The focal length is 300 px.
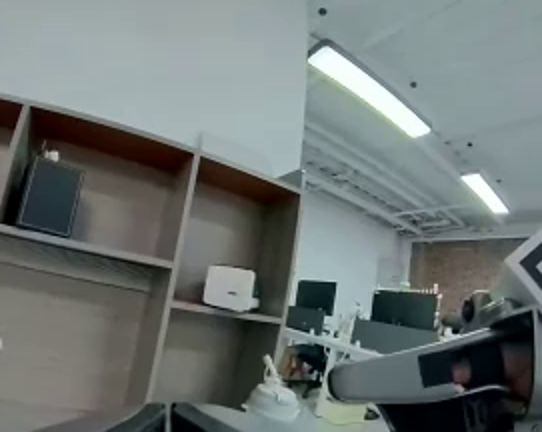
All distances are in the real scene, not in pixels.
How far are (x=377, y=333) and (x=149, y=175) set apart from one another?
2.482 meters

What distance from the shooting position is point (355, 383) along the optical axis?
7.23 inches

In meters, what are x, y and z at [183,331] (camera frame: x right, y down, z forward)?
(-0.181, 0.250, 0.605)

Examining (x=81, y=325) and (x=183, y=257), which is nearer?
(x=81, y=325)

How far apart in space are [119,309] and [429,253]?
5654 millimetres

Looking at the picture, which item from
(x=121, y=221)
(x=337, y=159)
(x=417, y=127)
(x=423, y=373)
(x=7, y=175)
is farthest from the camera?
(x=337, y=159)

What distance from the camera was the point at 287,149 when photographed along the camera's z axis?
0.854 meters

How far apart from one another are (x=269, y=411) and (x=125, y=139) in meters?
0.548

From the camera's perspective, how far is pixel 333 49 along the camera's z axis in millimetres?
1729

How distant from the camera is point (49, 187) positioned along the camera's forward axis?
37.6 cm

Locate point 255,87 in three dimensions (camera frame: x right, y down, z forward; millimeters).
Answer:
(-31, -349, 822)

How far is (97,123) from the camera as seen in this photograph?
438 millimetres

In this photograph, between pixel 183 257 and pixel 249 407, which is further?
pixel 183 257

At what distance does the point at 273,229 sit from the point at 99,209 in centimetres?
39.1

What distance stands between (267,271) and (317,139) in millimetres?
2772

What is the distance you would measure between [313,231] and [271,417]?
394.3cm

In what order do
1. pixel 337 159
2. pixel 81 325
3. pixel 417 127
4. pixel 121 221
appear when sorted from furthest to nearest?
pixel 337 159
pixel 417 127
pixel 121 221
pixel 81 325

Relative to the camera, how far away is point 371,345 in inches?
99.29

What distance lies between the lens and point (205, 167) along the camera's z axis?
1.944 feet

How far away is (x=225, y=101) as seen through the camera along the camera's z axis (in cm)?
75.2

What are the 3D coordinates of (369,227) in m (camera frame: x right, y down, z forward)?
(1.580, 0.157, 5.098)

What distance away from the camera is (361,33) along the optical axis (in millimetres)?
2091

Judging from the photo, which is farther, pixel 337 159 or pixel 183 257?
pixel 337 159
